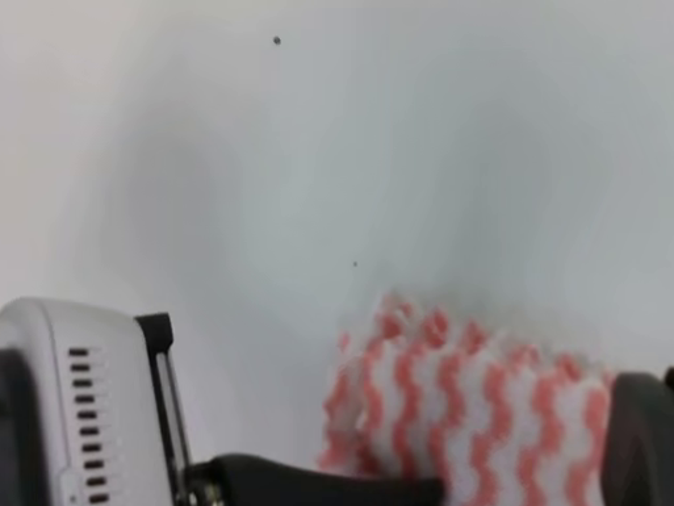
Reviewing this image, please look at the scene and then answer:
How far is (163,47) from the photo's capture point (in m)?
0.289

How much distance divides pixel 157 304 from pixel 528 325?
133 millimetres

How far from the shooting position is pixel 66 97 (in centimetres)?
30.7

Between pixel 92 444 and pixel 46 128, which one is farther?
pixel 46 128

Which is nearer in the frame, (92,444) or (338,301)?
(92,444)

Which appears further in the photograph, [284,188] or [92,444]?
[284,188]

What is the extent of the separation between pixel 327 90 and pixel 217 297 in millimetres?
81

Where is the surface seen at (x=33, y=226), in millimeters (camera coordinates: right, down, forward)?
(-118, -10, 316)

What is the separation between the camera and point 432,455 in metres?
0.240

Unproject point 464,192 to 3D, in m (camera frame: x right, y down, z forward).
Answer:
(0.039, -0.019, 0.246)

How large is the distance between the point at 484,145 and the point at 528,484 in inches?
3.98

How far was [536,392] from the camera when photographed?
229 millimetres

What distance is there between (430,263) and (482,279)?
17 millimetres

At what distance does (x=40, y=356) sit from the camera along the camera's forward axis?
176 mm

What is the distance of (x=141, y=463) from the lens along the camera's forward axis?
0.588 ft

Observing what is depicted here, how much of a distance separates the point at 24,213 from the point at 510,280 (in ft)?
0.630

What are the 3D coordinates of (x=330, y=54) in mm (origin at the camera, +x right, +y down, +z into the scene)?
(-2, -65, 263)

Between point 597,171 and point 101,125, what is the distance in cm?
17.8

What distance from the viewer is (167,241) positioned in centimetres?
28.8

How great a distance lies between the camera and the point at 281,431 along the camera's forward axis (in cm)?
27.3

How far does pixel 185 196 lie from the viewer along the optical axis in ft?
0.933
